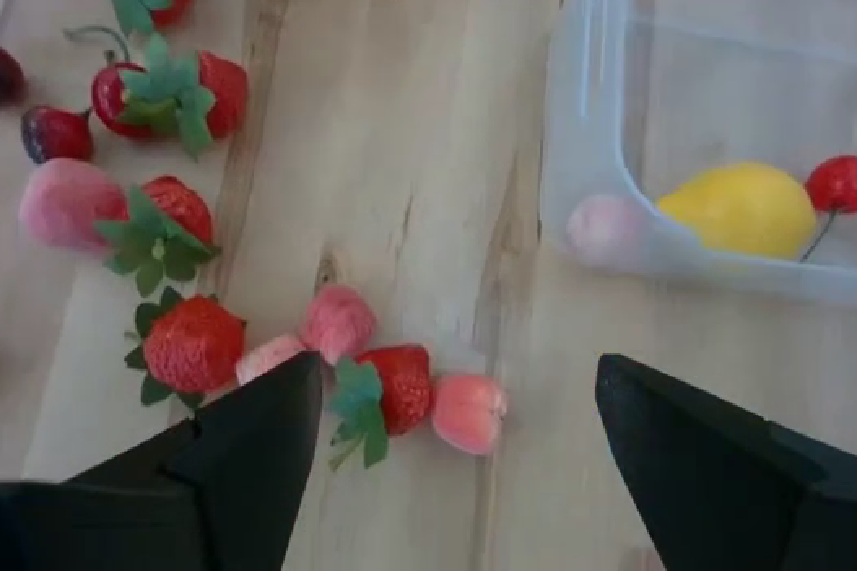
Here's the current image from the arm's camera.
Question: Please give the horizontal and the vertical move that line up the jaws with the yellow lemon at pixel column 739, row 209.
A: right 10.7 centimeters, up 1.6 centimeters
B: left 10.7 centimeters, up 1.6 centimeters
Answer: A

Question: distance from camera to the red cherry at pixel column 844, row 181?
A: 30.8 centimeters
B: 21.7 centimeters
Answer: B

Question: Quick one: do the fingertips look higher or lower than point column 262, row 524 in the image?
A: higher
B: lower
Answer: A

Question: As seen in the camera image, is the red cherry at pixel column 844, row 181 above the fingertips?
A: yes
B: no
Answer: A

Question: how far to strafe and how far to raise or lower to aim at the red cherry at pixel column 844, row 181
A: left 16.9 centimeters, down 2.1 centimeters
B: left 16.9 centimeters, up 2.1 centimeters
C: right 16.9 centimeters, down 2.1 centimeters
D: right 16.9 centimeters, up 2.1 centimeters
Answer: D

